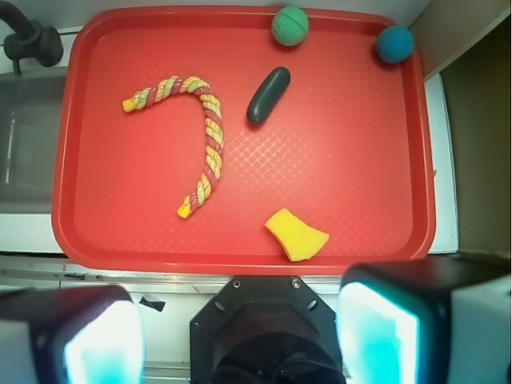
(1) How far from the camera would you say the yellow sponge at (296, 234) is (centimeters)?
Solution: 25.5 centimeters
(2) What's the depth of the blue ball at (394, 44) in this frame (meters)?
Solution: 0.281 meters
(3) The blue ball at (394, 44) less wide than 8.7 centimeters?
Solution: yes
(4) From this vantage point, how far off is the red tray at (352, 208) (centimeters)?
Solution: 28.7 centimeters
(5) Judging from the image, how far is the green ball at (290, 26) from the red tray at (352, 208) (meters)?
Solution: 0.210 meters
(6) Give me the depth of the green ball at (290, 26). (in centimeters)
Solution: 27.9 centimeters
